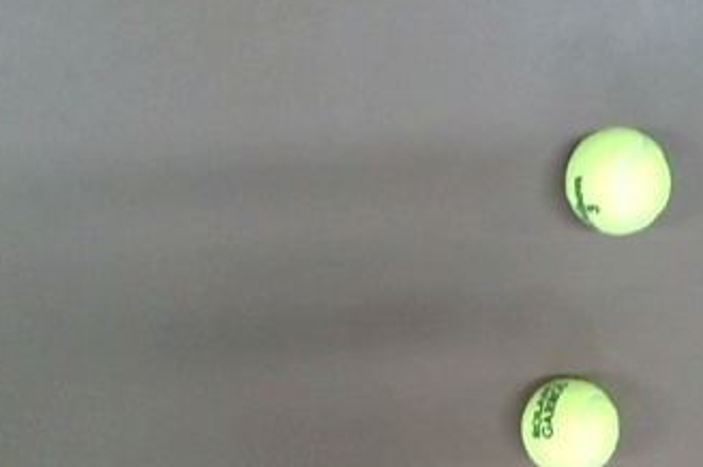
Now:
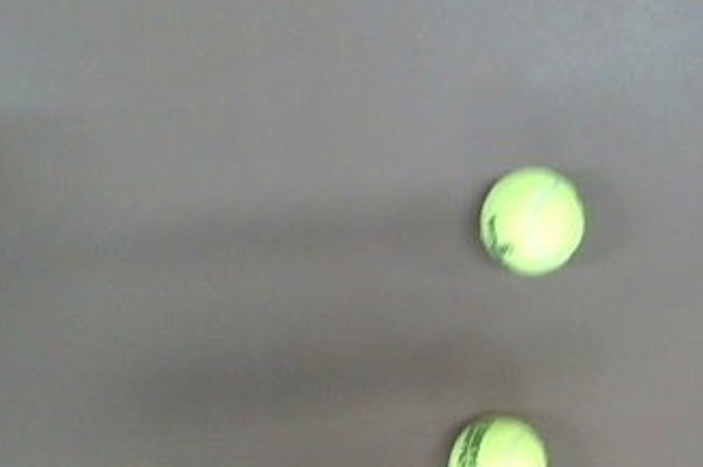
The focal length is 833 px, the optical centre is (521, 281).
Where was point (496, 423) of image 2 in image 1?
[571, 384]
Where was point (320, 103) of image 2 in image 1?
[403, 54]
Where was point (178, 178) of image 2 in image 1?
[258, 128]
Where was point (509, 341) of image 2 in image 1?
[586, 302]
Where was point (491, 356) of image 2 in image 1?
[568, 316]
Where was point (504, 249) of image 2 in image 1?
[590, 209]
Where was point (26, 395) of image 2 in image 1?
[104, 341]
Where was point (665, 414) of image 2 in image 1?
out of view
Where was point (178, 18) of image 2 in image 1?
out of view
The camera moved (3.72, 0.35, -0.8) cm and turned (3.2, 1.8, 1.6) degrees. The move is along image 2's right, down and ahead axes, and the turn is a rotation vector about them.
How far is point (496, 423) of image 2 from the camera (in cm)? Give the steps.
In image 1: (571, 384)
Lens distortion: small
Without the rotation = (571, 384) rotated by (-3.2, -1.8, -1.6) degrees = (549, 430)
Parallax in x = 549 - 496 = 53 px
Pixels from centre = 549 - 521 = 28 px
Depth = (focal length * move right - pixels from centre * move ahead) / parallax = (833 * 3.72 - 28 * (-0.8)) / 53 = (3098.76 - (-22.4)) / 53 = 3121.16 / 53 = 58.9 cm
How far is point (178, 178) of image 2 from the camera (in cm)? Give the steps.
In image 1: (258, 128)
Lens distortion: small
Without the rotation = (258, 128) rotated by (-3.2, -1.8, -1.6) degrees = (228, 182)
Parallax in x = 228 - 178 = 50 px
Pixels from centre = 228 - 521 = -293 px
Depth = (focal length * move right - pixels from centre * move ahead) / parallax = (833 * 3.72 - (-293) * (-0.8)) / 50 = (3098.76 - 234.4) / 50 = 2864.36 / 50 = 57.3 cm
